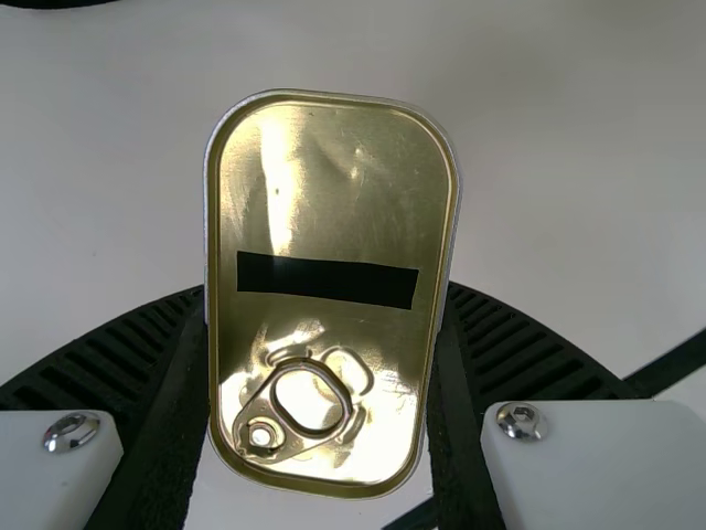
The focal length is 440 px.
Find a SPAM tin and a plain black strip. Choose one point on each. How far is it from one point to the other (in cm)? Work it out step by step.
SPAM tin: pixel (331, 200), depth: about 9.4 cm
Plain black strip: pixel (328, 281), depth: about 9.7 cm
Gap in the image plane: about 1.8 cm
Depth gap = 9.7 - 9.4 = 0.3 cm
Distance = sqrt(gap in the image plane^2 + depth gap^2) = sqrt(1.8^2 + 0.3^2) = 1.8 cm
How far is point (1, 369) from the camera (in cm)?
25.9
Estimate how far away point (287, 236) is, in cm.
9.6
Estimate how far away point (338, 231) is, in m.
0.095
